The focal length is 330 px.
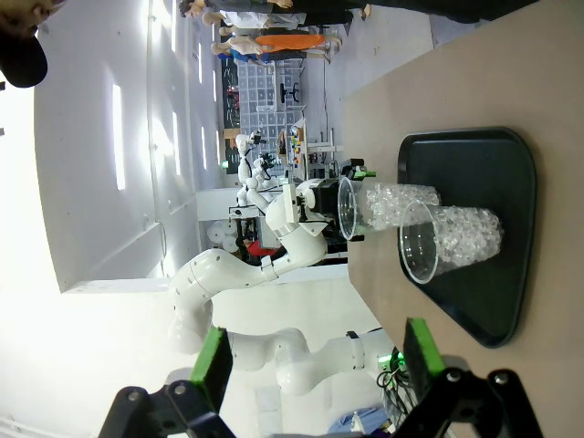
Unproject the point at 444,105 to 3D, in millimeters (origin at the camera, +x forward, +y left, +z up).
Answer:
(474, -258, 202)

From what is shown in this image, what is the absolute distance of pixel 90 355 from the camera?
3.533 feet

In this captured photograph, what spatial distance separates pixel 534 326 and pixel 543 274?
6.2cm

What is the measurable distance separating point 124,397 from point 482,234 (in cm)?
34.5

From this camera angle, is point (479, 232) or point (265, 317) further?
point (265, 317)

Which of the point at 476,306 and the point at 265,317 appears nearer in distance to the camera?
the point at 476,306

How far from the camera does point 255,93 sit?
5376mm

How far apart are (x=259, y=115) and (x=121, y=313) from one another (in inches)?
192.47

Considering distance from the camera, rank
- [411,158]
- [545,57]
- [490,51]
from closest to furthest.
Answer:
[545,57] → [490,51] → [411,158]

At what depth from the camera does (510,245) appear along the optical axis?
12.64 inches

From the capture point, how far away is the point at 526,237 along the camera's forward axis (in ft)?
0.946

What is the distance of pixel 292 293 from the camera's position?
109.5 cm

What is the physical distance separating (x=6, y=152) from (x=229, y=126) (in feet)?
15.243

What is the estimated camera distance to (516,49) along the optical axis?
26.6cm

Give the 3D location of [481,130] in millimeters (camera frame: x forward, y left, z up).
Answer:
(344, -236, 120)

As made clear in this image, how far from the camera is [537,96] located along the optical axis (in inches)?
10.05

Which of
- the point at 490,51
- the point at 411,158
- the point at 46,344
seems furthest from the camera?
the point at 46,344

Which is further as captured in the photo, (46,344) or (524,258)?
(46,344)

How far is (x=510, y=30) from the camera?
26.4 cm

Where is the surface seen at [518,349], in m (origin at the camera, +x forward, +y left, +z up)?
(0.315, -0.282, -0.146)

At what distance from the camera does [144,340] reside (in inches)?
42.49

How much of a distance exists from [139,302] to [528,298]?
1120mm

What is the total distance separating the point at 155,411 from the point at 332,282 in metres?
1.032
